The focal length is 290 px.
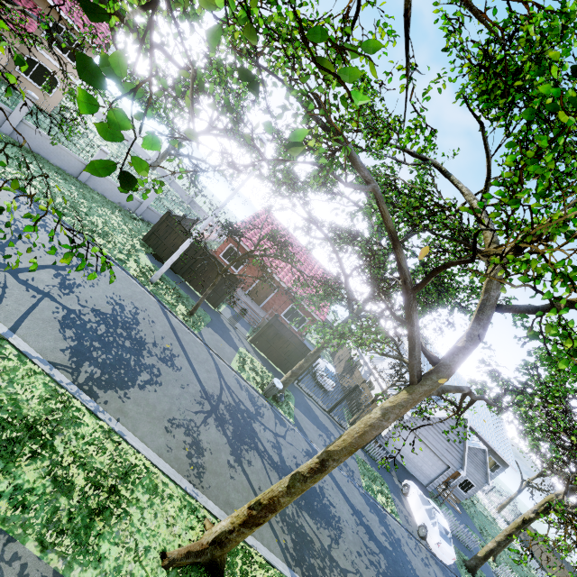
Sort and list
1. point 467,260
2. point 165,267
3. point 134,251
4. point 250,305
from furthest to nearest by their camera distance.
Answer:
point 250,305 > point 134,251 > point 165,267 > point 467,260

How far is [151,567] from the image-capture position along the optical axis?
5699mm

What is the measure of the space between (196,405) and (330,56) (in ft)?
34.9

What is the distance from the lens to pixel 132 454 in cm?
726

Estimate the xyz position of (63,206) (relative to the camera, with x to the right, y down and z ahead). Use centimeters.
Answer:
(-1078, -391, 1382)

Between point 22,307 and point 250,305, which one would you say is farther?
point 250,305

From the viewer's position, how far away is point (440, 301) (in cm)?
1489

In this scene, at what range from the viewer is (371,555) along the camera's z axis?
11.6 metres

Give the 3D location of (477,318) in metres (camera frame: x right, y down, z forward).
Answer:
(4.24, 0.68, 6.48)

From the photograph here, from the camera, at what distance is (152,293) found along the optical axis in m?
14.2

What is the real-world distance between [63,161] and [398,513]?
92.4 feet

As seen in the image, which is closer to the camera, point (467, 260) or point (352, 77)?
point (352, 77)

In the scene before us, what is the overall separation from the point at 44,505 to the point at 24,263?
748cm

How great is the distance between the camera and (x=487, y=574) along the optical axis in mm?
19844

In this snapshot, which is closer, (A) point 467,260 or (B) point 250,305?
(A) point 467,260

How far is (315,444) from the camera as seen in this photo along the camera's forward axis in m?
15.3

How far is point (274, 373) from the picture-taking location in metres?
18.0

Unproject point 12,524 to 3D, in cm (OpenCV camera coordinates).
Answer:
(-450, 384, 470)

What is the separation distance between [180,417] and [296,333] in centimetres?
1549

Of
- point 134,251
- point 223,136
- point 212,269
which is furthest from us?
point 223,136

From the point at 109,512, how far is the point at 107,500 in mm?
221

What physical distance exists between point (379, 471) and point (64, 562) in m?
18.7

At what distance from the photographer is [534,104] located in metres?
3.10
